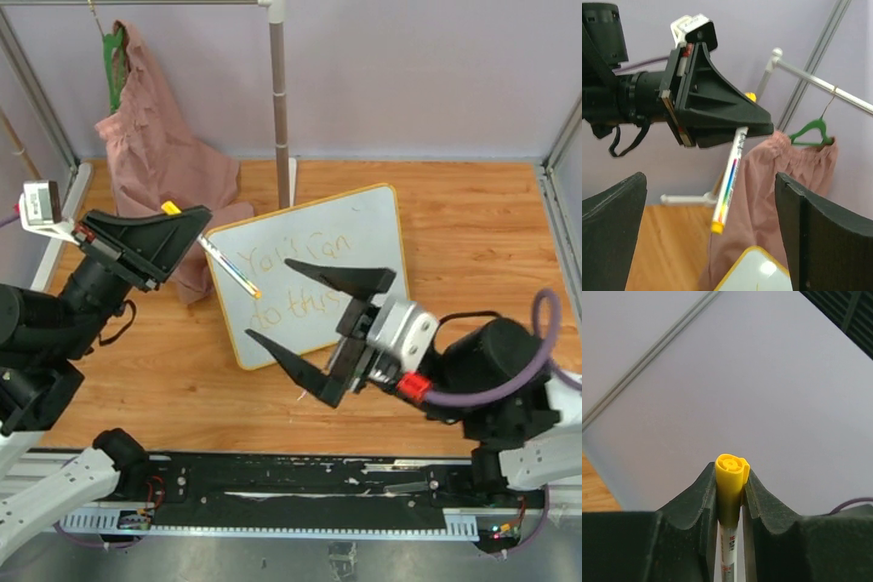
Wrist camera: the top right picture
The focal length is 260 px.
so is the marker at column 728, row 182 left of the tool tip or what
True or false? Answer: false
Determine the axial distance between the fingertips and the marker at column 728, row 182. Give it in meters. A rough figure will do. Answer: about 0.03 m
